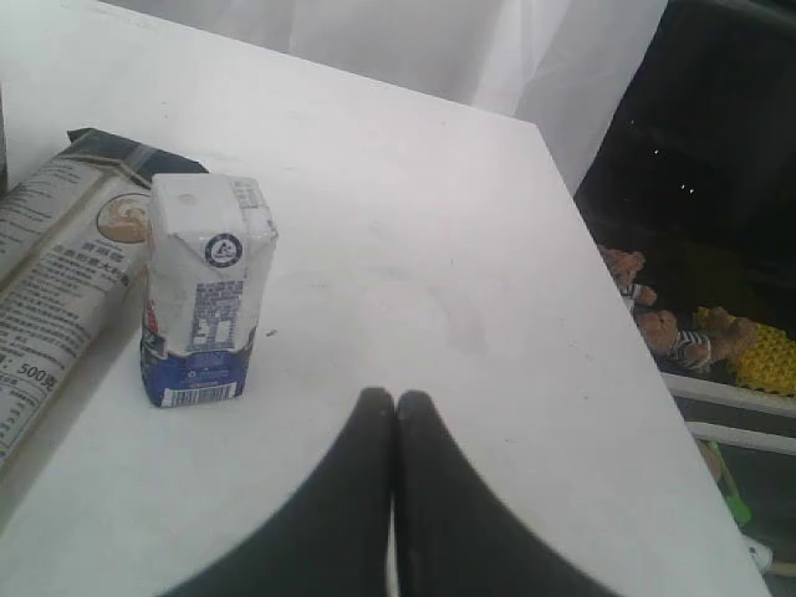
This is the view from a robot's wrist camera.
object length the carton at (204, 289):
10.9 centimeters.
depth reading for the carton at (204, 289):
24.8 centimeters.
